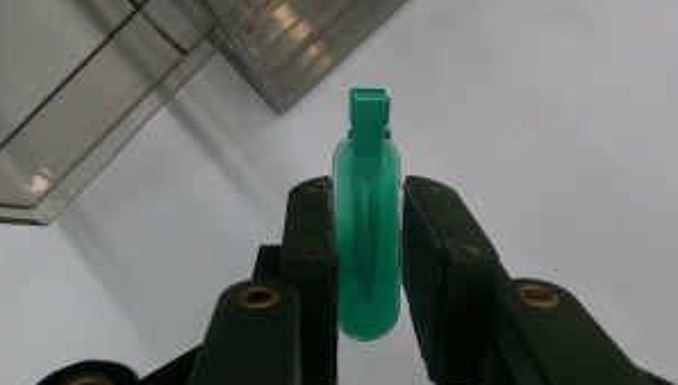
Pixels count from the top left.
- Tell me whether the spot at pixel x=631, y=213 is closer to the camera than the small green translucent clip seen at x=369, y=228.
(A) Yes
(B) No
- B
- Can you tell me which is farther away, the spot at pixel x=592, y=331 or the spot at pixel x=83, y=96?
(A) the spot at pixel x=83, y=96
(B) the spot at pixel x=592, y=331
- A
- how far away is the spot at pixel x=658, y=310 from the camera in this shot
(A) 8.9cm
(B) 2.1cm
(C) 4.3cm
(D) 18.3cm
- D
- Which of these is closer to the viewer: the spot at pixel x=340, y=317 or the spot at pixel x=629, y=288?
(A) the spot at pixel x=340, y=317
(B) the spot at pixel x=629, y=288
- A
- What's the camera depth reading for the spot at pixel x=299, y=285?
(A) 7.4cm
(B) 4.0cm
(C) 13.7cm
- A
